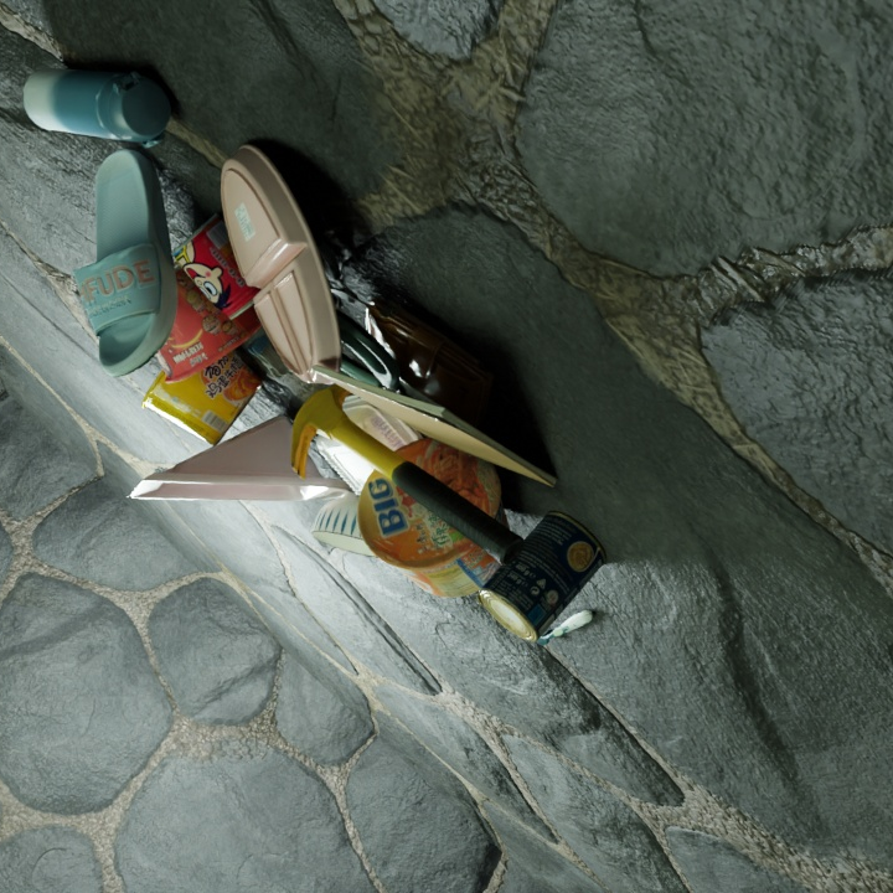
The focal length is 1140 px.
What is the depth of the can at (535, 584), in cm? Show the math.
Edge pixels: (583, 524), (501, 625)
True span across the view ≈ 12.8 cm
Span in the image = √((583 - 501)² + (625 - 524)²) = 130 px
Depth = focal length · true span / span in the image = 1140 · 12.8 / 130 = 112.2 cm
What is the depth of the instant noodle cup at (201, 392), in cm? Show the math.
Edge pixels: (235, 351), (183, 429)
True span across the view ≈ 12.2 cm
Span in the image = √((235 - 183)² + (429 - 351)²) = 94 px
Depth = focal length · true span / span in the image = 1140 · 12.2 / 94 = 148.0 cm
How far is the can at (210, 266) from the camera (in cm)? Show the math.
Edge pixels: (191, 237), (252, 305)
True span across the view ≈ 9.6 cm
Span in the image = √((252 - 191)² + (305 - 237)²) = 91 px
Depth = focal length · true span / span in the image = 1140 · 9.6 / 91 = 120.3 cm
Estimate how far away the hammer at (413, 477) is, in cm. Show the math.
Edge pixels: (304, 400), (501, 562)
True span across the view ≈ 25.4 cm
Span in the image = √((501 - 304)² + (562 - 400)²) = 255 px
Depth = focal length · true span / span in the image = 1140 · 25.4 / 255 = 113.6 cm
